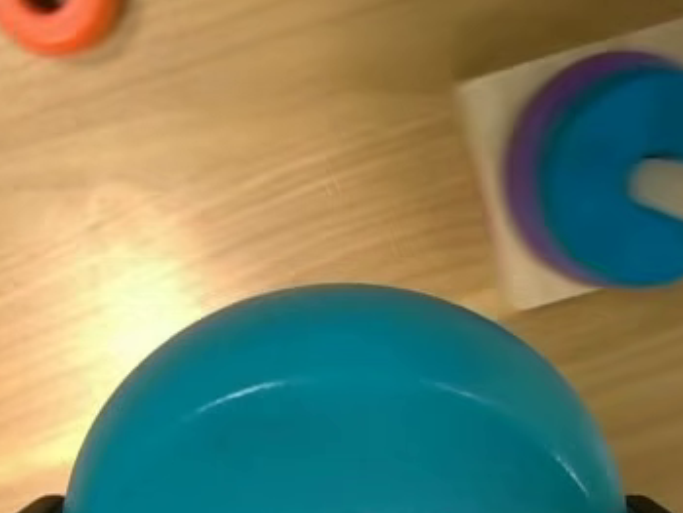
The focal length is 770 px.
Q1. I'd like the distance from the camera to the surface at (166, 328). (in mm)
A1. 292 millimetres

Q2. Distance of the surface at (211, 420) from the lens? (in mm)
A2. 75 millimetres

Q3. i need the depth for the surface at (121, 248)
(in mm)
A3. 286 millimetres

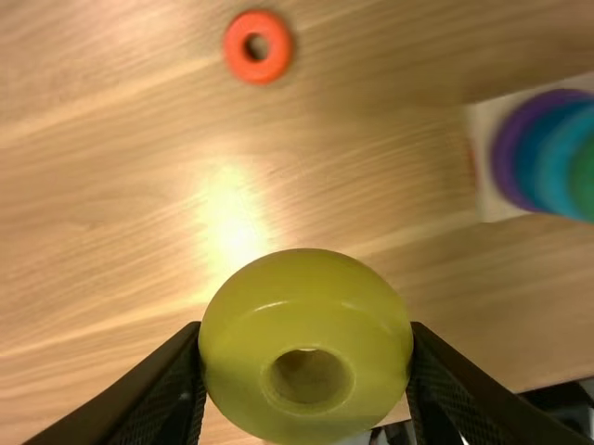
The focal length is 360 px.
Q4. I'd like the distance from the camera to the surface at (173, 240). (in mm)
A4. 280 millimetres

Q5. Distance of the surface at (250, 65) from the lens? (in mm)
A5. 222 millimetres

Q6. i need the depth for the surface at (427, 17)
(in mm)
A6. 231 millimetres

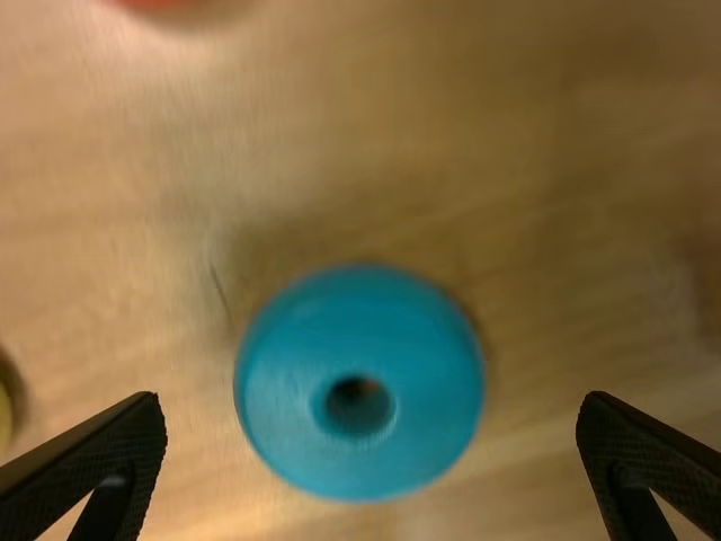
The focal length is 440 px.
Q7. I'd like the distance from the camera to the surface at (435, 490). (in mm)
A7. 135 millimetres

Q8. Distance of the surface at (681, 308) from the lens? (in mm)
A8. 118 millimetres

Q9. i need the depth for the surface at (673, 422)
(in mm)
A9. 128 millimetres

